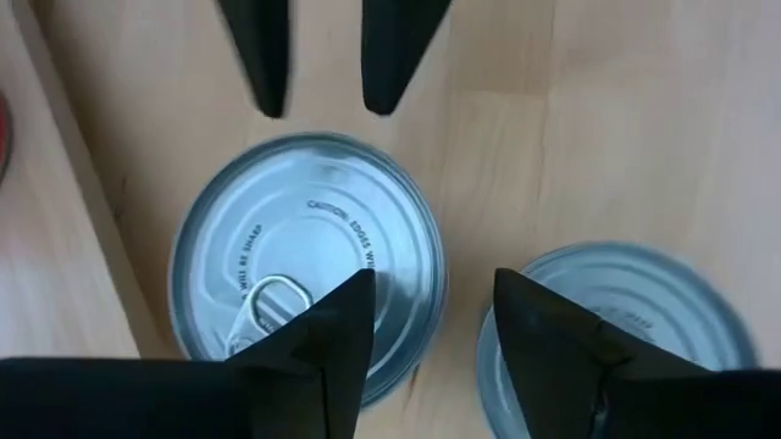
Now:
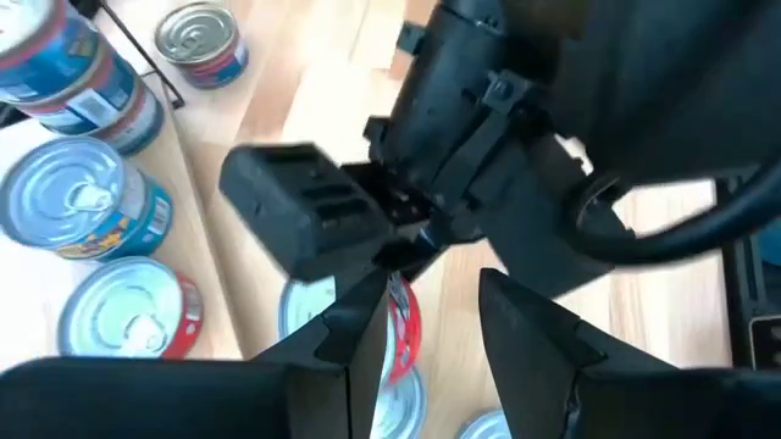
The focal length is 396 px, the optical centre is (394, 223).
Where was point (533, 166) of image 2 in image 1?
moved
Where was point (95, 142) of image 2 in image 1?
out of view
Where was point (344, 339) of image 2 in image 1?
on the gripper
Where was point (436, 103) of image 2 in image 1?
out of view
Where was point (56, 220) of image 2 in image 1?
out of view
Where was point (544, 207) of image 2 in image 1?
moved
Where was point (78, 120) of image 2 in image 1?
out of view
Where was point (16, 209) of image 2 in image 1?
out of view
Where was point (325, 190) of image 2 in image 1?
moved
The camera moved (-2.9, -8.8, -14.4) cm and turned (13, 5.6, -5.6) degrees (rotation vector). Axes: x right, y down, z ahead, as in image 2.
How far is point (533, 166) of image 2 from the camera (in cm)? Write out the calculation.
In image 1: it moved, so can't triangulate
Depth ≈ 14.0 cm
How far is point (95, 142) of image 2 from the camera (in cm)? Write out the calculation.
In image 1: out of view, so can't triangulate
Depth ≈ 28.6 cm
